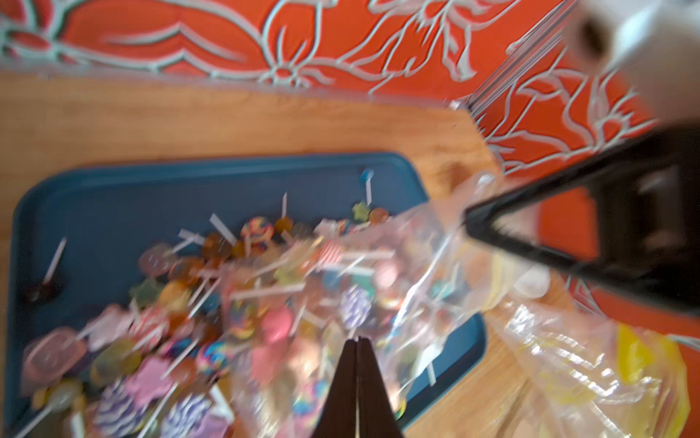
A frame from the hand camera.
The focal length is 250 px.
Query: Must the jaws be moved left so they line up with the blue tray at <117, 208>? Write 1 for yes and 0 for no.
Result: 1
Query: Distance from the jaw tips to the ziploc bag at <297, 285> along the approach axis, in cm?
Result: 7.5
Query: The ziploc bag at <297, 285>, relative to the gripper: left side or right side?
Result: left
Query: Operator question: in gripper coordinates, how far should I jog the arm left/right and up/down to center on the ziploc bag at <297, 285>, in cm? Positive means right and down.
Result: (-4.1, 3.8)
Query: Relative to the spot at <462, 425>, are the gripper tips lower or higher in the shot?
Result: higher
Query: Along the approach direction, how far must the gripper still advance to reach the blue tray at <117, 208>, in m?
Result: 0.114
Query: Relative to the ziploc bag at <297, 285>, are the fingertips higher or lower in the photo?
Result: lower
